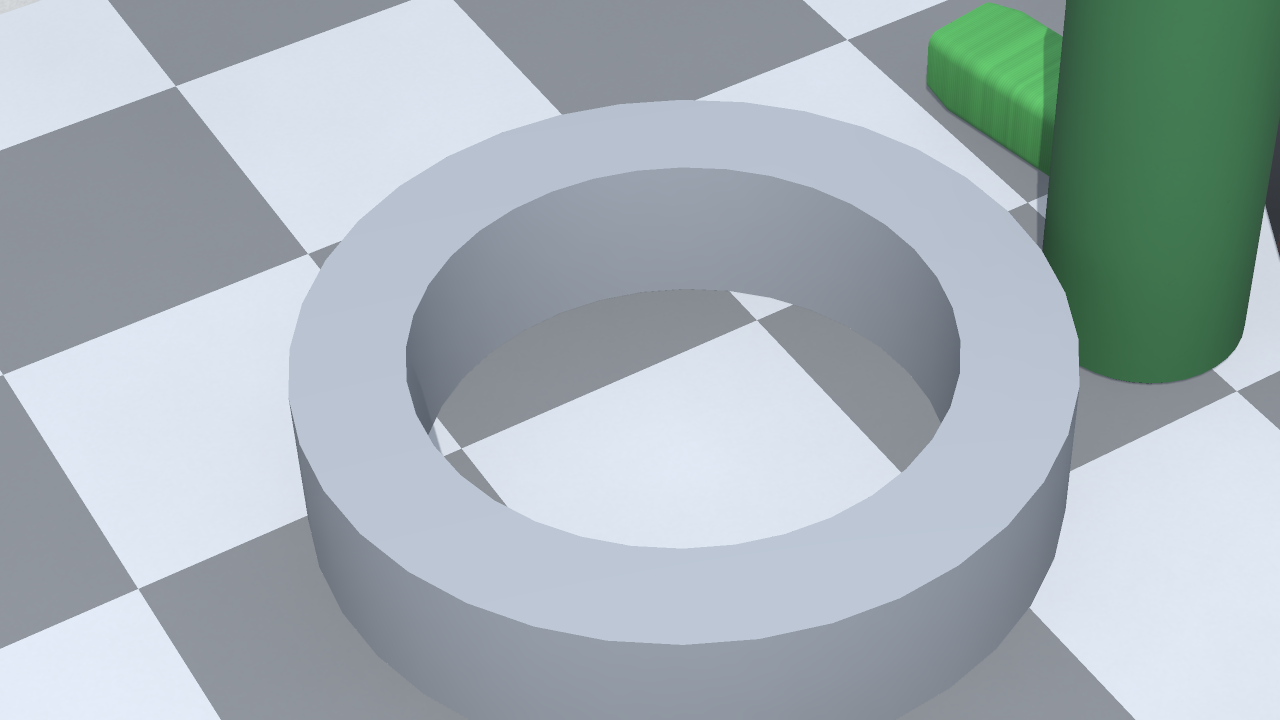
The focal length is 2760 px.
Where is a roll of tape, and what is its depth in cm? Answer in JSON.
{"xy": [698, 614], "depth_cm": 34.3}
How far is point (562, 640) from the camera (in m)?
0.34
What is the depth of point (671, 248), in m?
0.42
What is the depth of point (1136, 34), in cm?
36.3
